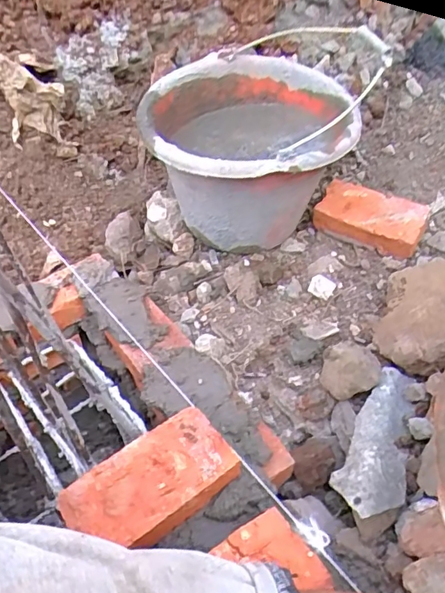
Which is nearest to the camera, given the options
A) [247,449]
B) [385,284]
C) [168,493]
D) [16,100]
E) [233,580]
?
[233,580]

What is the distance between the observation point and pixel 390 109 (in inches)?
35.26

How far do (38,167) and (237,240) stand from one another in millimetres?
407

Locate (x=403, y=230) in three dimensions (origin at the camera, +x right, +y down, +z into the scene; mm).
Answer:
(254, -92, 718)

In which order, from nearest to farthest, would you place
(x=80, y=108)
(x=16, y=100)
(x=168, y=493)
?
(x=168, y=493) → (x=16, y=100) → (x=80, y=108)

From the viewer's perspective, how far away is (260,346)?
674mm

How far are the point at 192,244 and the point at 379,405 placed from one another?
1.266 ft

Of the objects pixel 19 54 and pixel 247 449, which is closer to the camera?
pixel 247 449

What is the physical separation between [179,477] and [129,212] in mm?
546

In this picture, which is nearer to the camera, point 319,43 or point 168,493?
point 168,493

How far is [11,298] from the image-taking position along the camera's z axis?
345mm

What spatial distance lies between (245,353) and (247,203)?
0.20 m

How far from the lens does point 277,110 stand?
0.79 m

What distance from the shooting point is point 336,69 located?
38.81 inches

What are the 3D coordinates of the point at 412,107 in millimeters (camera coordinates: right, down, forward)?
(330, -328, 890)

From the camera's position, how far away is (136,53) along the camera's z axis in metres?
1.00

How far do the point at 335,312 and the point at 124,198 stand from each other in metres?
0.47

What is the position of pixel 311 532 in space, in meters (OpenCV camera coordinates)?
(0.077, 0.203, 0.434)

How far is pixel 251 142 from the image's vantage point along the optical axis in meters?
0.75

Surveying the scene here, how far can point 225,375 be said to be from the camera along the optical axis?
620mm

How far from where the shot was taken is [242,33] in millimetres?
1063

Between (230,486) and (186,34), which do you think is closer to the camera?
(230,486)

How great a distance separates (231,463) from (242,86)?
1.931ft
